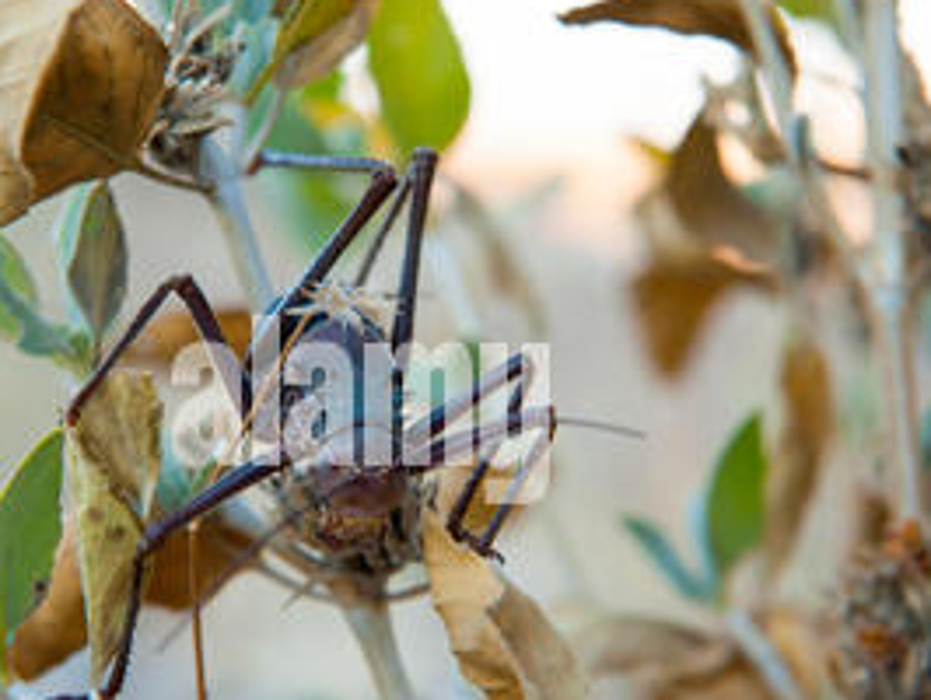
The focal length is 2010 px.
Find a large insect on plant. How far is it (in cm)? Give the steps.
Location: (341, 407)
Endpoints: (110, 694), (418, 155)
Size in pixels = √((418 − 110)² + (694 − 155)²) = 621 px
Actual size ≈ 6.5 cm
Depth = focal length × actual size ÷ size in pixels = 2010 × 6.5 ÷ 621 = 21.0 cm
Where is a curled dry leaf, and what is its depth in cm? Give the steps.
Location: (113, 498)
Endpoints: (99, 677), (124, 372)
Size in pixels = √((124 − 99)² + (677 − 372)²) = 306 px
Actual size ≈ 2.9 cm
Depth = focal length × actual size ÷ size in pixels = 2010 × 2.9 ÷ 306 = 19.0 cm
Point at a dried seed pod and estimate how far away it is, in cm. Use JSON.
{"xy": [918, 638], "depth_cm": 23.9}
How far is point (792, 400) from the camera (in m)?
0.269
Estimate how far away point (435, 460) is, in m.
0.211
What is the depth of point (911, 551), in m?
0.241
